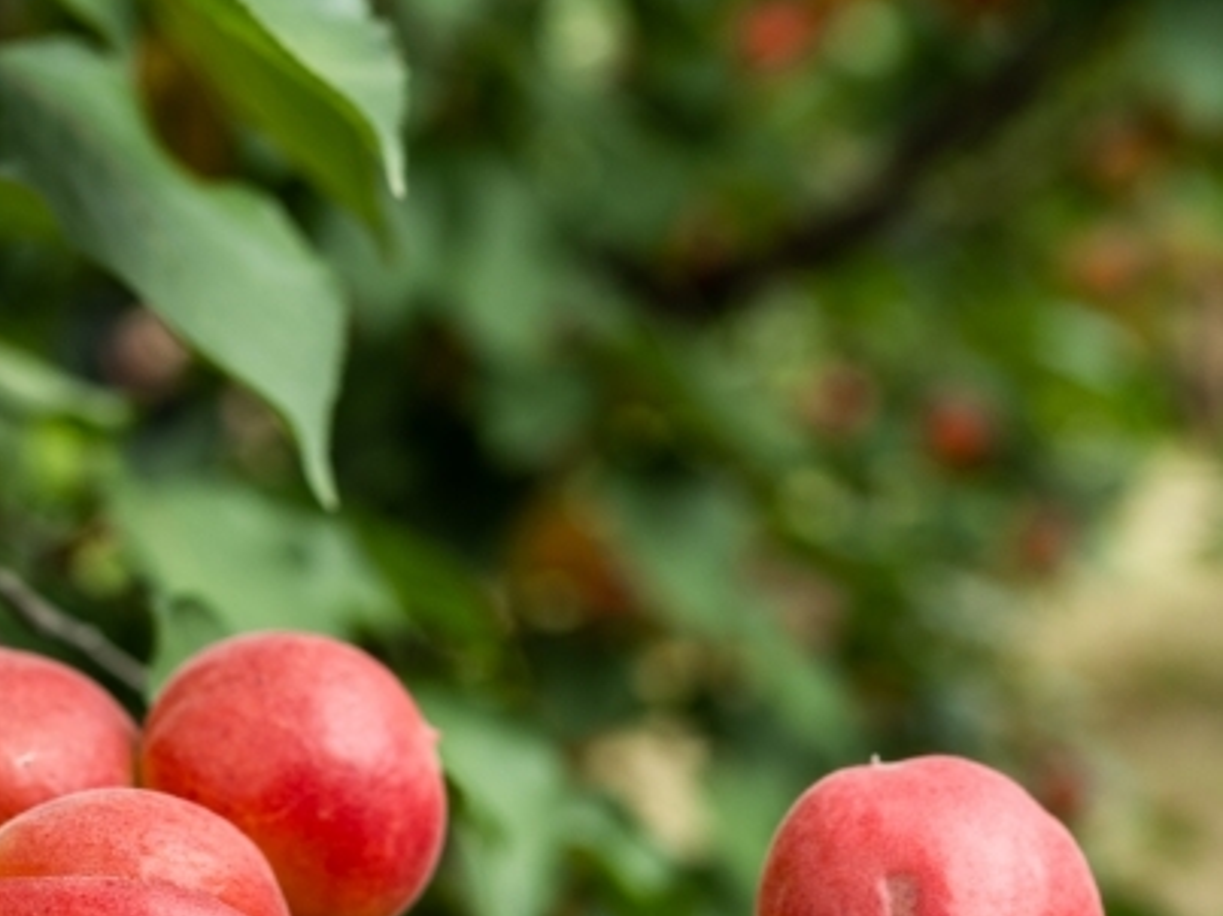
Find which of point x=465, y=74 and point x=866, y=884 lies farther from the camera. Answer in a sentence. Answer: Seen from the camera, of point x=465, y=74 and point x=866, y=884 the further one is point x=465, y=74.
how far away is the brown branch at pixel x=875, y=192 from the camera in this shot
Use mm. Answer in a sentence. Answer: The distance between the lens and the brown branch at pixel x=875, y=192 is 1132mm.
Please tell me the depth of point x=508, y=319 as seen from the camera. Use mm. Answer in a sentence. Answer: Measured from the camera, point x=508, y=319 is 940mm away.
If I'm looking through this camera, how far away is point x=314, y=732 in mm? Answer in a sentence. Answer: The depth at point x=314, y=732 is 477mm.
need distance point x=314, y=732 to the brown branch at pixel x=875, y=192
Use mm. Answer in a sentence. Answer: The vector from point x=314, y=732 to the brown branch at pixel x=875, y=192 has a length of 697mm.
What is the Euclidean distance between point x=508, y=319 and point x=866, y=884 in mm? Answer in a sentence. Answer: The vector from point x=508, y=319 to point x=866, y=884 has a length of 494mm.
